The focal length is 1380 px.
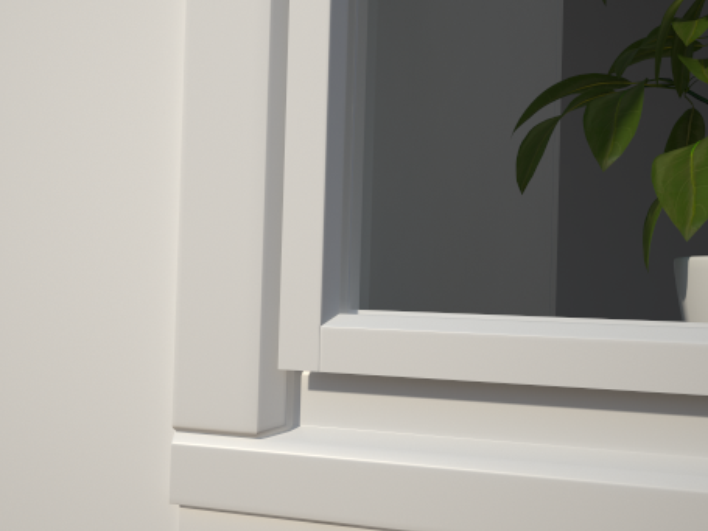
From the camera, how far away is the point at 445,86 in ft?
3.20

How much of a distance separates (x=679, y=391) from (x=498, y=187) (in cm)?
60

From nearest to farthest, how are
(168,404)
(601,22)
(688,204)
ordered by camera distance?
(688,204) → (168,404) → (601,22)

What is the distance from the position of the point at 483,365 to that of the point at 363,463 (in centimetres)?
6

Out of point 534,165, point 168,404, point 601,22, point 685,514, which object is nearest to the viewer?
point 685,514

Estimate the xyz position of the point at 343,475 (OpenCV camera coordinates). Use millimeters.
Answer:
(-5, 83, 549)

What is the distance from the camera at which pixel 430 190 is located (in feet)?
3.12

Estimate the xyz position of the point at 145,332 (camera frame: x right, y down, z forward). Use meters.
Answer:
(-0.09, 0.03, 0.59)

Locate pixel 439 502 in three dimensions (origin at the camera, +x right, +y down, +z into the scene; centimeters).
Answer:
(3, 9, 53)

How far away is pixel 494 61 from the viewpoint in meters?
1.08

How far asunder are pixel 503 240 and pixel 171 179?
21.7 inches

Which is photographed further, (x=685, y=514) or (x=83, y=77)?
(x=83, y=77)

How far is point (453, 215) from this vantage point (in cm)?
100

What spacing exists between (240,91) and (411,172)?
1.16 ft

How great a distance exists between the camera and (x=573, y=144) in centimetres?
567

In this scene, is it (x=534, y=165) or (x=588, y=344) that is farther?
(x=534, y=165)

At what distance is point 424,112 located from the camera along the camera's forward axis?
936 mm

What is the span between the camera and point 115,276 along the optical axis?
0.60 metres

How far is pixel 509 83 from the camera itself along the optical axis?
111cm

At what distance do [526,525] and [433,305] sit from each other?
45 centimetres

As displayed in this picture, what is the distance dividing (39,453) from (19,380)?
35 millimetres

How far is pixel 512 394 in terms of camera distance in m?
0.54
